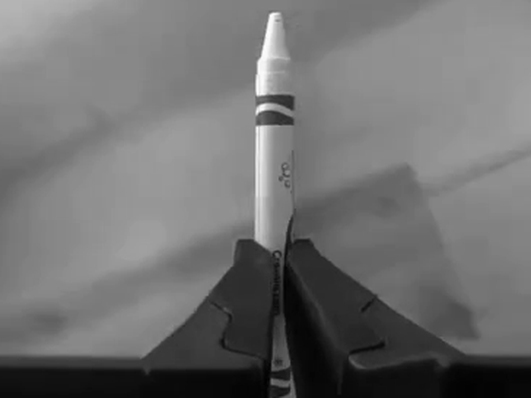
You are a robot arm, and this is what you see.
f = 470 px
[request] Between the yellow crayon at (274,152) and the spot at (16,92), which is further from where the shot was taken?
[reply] The spot at (16,92).
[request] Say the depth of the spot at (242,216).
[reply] 118 millimeters.
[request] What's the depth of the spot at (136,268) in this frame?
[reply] 124 millimeters.
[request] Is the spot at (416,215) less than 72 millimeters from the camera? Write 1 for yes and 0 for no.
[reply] 0
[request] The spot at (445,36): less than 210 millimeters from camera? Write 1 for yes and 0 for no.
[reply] 1
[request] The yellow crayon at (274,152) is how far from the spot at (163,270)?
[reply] 47 millimeters.
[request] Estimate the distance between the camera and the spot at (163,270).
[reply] 123 millimeters.
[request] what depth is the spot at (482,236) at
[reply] 110 millimeters.
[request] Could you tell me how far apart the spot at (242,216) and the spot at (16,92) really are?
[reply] 71 millimeters.
